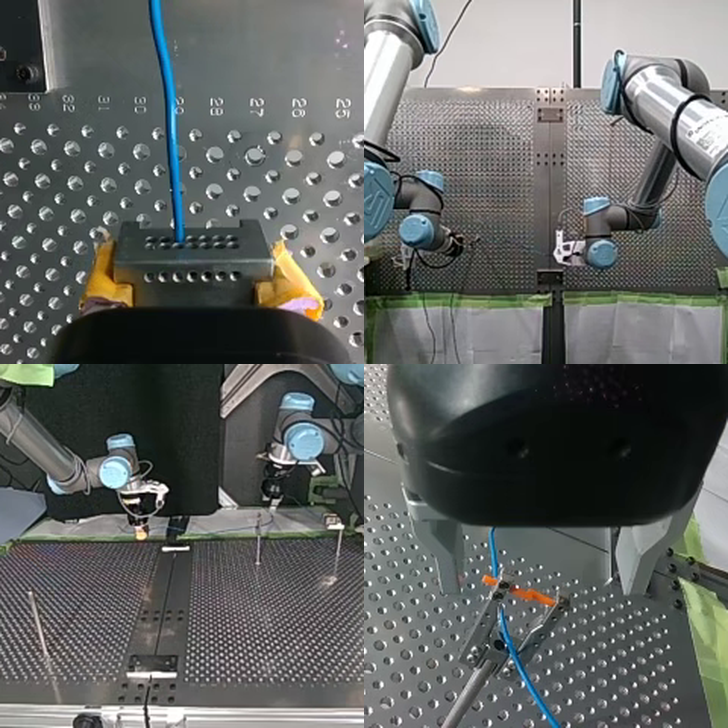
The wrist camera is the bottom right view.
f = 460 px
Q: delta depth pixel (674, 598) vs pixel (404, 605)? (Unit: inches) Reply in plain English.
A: The range offset of pixel (674, 598) beyond pixel (404, 605) is 6.3 inches.
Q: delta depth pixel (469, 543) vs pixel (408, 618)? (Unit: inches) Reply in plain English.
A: The range offset of pixel (469, 543) beyond pixel (408, 618) is 3.5 inches.
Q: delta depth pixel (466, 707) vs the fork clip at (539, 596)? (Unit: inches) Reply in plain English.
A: The range offset of pixel (466, 707) beyond the fork clip at (539, 596) is 2.1 inches.
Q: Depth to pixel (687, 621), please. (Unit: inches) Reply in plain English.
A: From the lens, pixel (687, 621) is about 19.6 inches away.
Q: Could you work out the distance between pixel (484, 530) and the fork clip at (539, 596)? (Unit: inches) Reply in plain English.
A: Going straight from pixel (484, 530) to the fork clip at (539, 596) covers 11.0 inches.
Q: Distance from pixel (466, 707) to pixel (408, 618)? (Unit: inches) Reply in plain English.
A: A straight line from pixel (408, 618) to pixel (466, 707) would be 4.9 inches long.
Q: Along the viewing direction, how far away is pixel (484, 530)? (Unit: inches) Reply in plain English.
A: From the viewpoint of this photo, pixel (484, 530) is 18.4 inches away.
